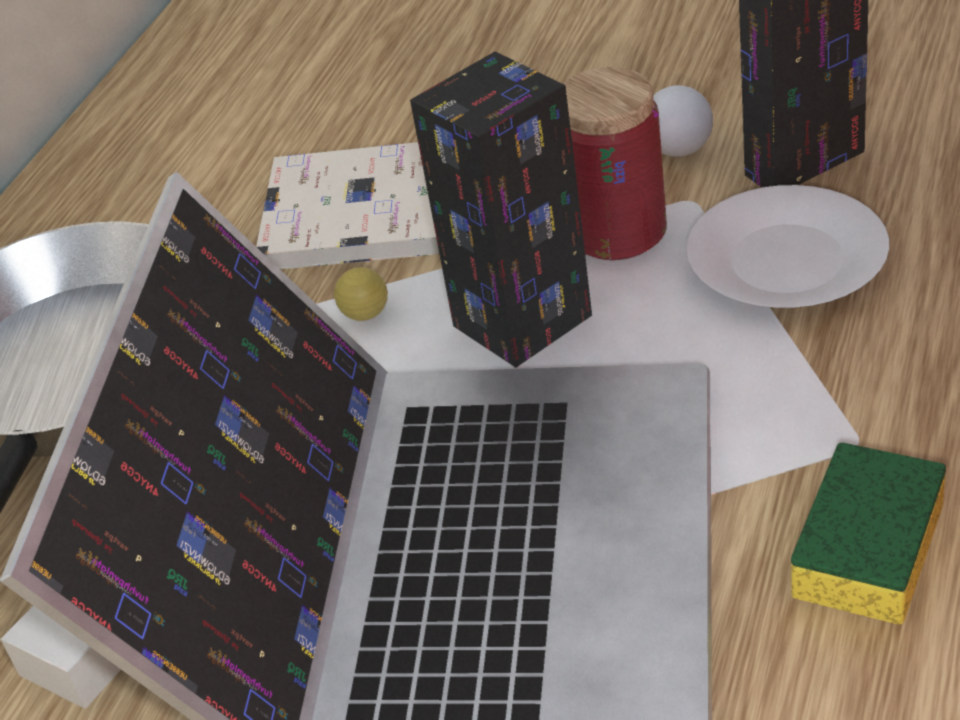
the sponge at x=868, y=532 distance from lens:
0.94 m
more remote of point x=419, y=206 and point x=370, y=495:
point x=419, y=206
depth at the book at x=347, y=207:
1.29 m
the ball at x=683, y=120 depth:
1.27 m
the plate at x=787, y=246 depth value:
1.20 m
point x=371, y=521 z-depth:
1.03 m
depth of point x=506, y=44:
1.48 m
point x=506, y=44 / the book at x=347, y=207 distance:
0.28 m
